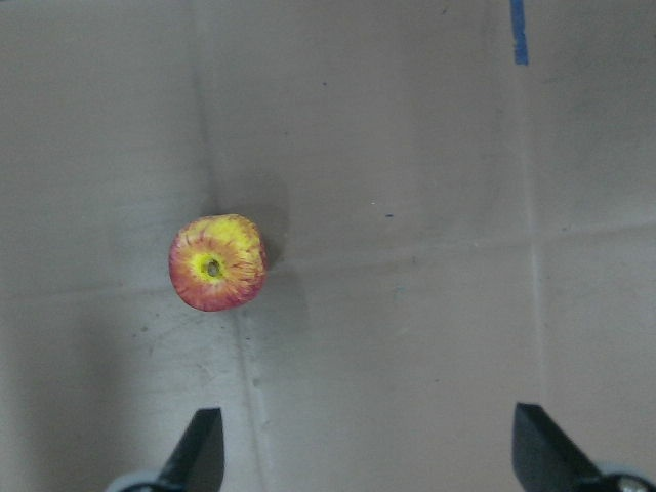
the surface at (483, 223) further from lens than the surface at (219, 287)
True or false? true
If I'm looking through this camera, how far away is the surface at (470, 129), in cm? 37.2
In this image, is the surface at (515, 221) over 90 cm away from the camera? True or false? false
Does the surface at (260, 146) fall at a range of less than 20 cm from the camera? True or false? false
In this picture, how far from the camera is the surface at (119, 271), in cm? 38.5
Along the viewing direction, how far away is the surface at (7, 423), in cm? 40.0
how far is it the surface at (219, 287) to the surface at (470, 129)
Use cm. 22.5
